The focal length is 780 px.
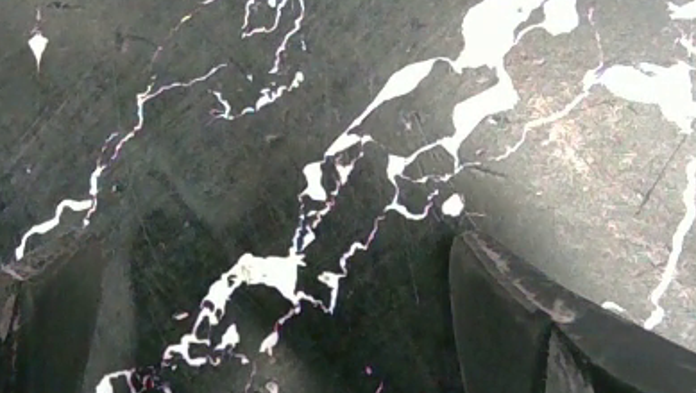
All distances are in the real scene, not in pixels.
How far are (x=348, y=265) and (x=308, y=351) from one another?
1.9 centimetres

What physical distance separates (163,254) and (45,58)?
52 mm

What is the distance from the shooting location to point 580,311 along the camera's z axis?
102 mm

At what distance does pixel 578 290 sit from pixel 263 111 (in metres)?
0.072

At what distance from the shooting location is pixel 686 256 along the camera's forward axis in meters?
0.150

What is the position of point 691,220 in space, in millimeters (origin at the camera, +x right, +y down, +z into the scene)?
(65, 4, 150)

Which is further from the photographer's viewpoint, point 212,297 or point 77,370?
point 212,297

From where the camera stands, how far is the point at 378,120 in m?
0.159

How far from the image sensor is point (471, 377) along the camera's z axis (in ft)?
0.438

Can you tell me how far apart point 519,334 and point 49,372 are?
0.230 ft

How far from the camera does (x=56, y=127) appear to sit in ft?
0.555

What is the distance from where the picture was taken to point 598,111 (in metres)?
0.152

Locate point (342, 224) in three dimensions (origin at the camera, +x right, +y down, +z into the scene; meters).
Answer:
(-0.001, 0.005, 0.160)

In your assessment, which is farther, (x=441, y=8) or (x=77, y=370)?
(x=441, y=8)

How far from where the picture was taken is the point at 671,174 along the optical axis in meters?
0.150

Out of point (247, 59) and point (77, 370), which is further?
point (247, 59)

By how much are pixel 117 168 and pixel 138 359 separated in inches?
1.63

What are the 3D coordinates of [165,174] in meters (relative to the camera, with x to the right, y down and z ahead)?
(-0.039, -0.005, 0.165)

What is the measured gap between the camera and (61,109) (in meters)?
0.169

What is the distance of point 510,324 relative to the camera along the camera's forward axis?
0.107m
